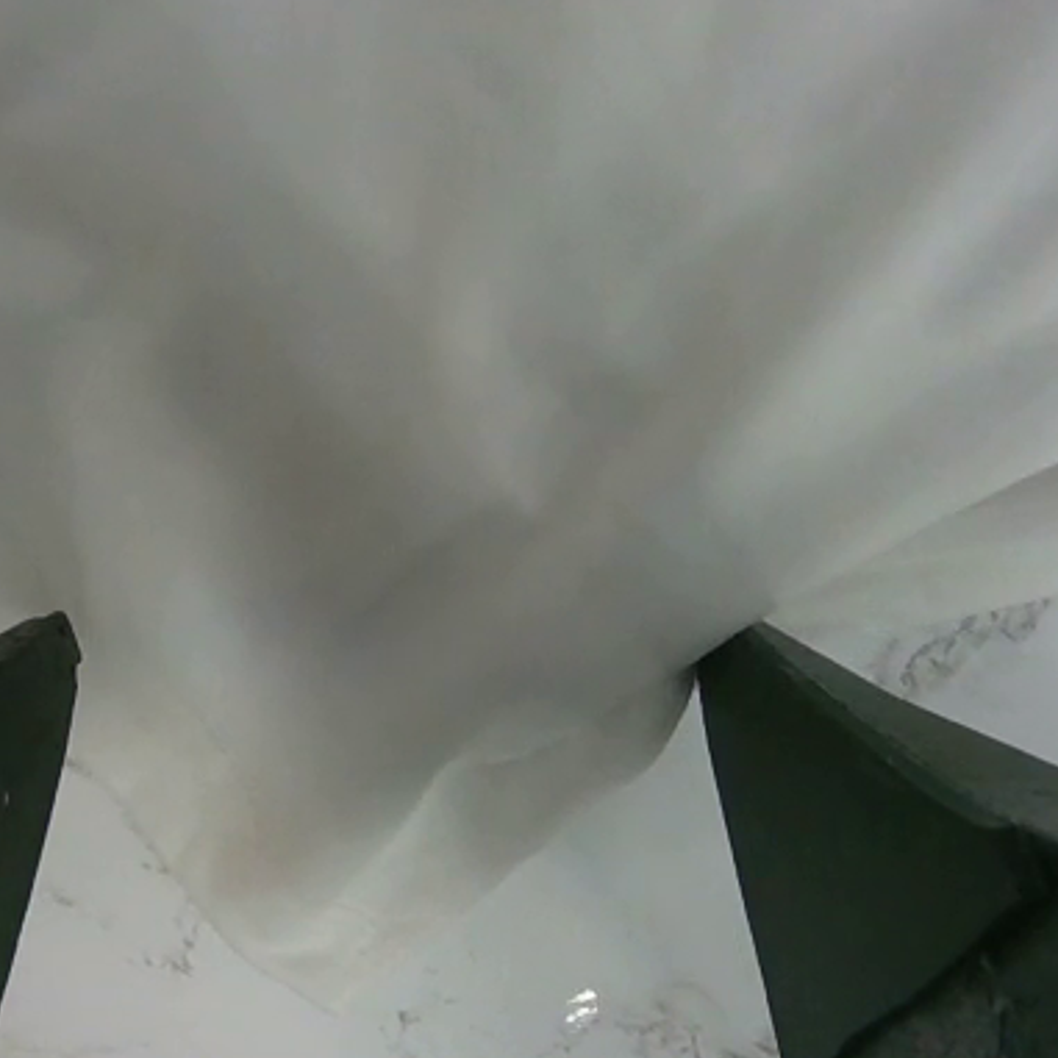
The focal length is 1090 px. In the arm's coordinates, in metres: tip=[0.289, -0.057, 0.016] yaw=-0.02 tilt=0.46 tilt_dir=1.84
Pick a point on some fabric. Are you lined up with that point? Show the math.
Fabric: at (423, 279)
Where the gripper would land: (386, 622)
Error right in the picture ≈ 0.005 m
Error up in the picture ≈ 0.049 m
Picture right, in the arm's axes = (cos(yaw), sin(yaw)) = (cos(-0.02), sin(-0.02)) = (1.000, -0.020)
Picture up, in the arm's axes = (-sin(yaw), cos(yaw)) = (0.020, 1.000)
Move = error right × picture right + error up × picture up = 0.005 × (1.000, -0.020) + 0.049 × (0.020, 1.000) = (0.006, 0.049) m
Target = tip + move = (0.289, -0.057) + (0.006, 0.049) = (0.295, -0.008) m
Length of the move = √(0.006² + 0.049²) = 0.049 m
Lined up (within 0.02 m)? 0.049 ≥ 0.02, so no
